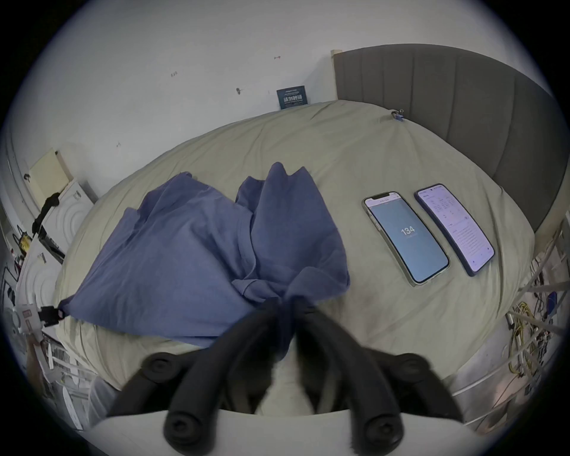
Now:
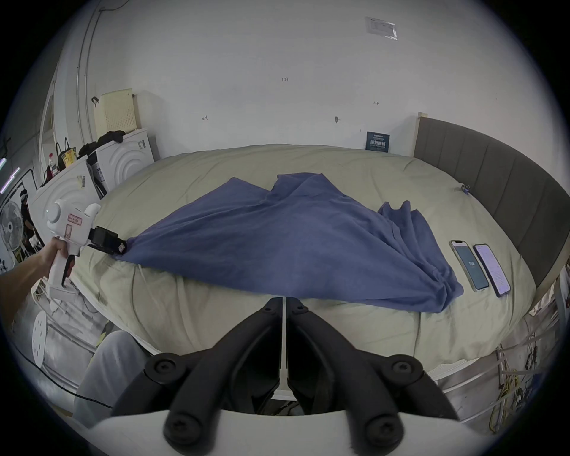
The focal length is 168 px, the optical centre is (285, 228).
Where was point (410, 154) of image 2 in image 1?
[334, 98]
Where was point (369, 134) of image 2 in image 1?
[279, 92]
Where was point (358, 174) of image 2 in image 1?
[242, 147]
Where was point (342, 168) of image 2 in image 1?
[228, 147]
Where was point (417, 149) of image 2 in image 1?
[339, 89]
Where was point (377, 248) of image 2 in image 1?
[198, 265]
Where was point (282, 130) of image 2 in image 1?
[188, 124]
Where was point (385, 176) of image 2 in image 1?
[279, 134]
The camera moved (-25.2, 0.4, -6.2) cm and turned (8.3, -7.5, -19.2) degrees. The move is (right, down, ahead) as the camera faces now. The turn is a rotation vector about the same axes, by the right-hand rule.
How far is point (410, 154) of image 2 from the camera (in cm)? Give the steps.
Same point in image 1: (334, 98)
Lens distortion: too large to triangulate
Estimated depth ≈ 96.5 cm
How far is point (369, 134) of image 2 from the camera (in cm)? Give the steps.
Same point in image 1: (279, 92)
Lens distortion: too large to triangulate
Estimated depth ≈ 95.8 cm
